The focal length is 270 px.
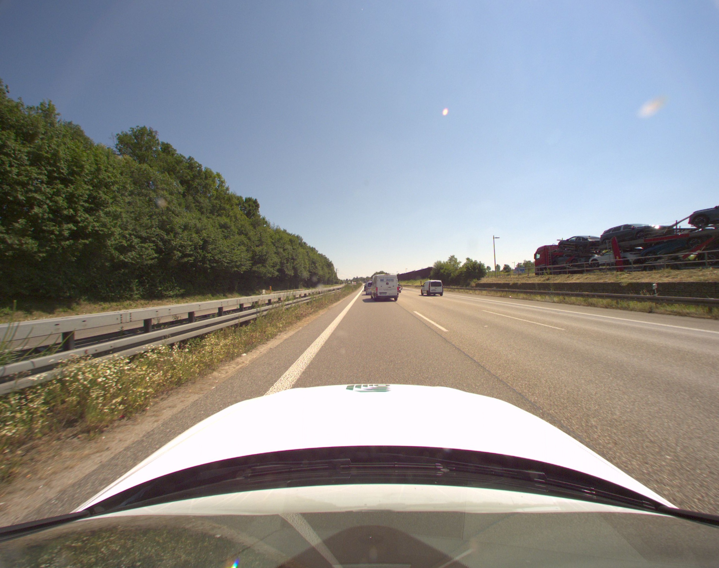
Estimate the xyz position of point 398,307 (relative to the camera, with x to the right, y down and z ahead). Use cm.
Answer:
(224, 158, 1752)

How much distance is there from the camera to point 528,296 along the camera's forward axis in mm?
23031

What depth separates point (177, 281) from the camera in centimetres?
3721

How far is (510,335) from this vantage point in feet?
25.4

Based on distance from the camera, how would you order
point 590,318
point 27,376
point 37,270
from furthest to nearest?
1. point 37,270
2. point 590,318
3. point 27,376

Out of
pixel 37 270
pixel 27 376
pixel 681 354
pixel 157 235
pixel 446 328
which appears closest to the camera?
pixel 27 376

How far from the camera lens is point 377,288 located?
21615 mm

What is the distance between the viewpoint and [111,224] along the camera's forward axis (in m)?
23.8

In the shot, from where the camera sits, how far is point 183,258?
115 feet

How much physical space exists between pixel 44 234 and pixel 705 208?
45469 mm

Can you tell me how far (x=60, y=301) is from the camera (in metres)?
23.4

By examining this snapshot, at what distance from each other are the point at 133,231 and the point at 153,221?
3180mm

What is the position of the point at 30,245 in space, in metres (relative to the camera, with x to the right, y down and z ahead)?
(-23.43, -2.55, 18.85)

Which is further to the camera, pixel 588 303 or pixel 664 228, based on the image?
pixel 664 228

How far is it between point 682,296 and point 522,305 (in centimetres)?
735

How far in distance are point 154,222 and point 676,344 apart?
40.8 meters

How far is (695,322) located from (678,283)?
724 centimetres

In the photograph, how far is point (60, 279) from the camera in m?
23.4

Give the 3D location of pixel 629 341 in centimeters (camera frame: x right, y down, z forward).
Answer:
(666, 147, 677)

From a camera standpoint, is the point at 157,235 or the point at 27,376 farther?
the point at 157,235

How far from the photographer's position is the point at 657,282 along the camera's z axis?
15317 mm

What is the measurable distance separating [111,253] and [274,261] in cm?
4158

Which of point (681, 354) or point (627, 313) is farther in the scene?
point (627, 313)
